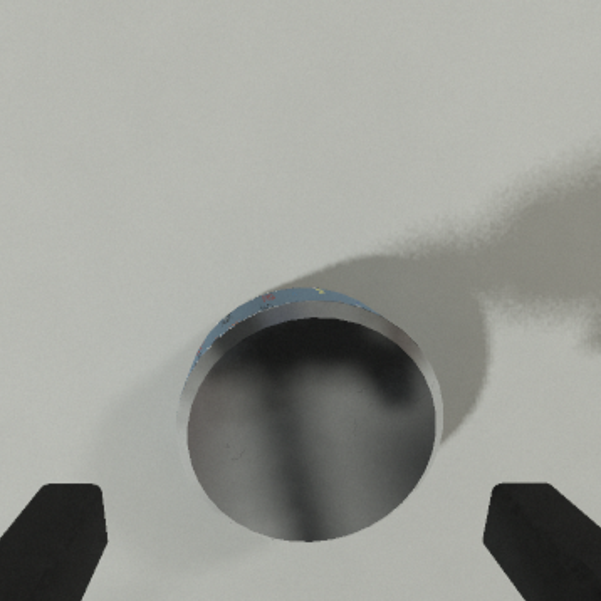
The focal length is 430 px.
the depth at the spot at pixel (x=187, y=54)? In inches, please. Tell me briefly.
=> Maybe 5.5 in.
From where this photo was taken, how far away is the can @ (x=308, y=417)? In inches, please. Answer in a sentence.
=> I'd estimate 5.0 in.
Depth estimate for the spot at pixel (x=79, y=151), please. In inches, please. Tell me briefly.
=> Roughly 5.5 in from the viewpoint.
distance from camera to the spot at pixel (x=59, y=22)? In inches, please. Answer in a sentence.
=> I'd estimate 5.3 in.
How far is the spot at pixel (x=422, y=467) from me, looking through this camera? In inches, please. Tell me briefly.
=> 5.3 in.
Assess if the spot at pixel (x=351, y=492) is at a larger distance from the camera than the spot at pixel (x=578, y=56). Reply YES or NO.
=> NO.
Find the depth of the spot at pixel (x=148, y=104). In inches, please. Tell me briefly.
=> Maybe 5.6 in.
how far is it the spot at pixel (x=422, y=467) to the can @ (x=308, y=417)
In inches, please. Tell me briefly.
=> Around 1.6 in.
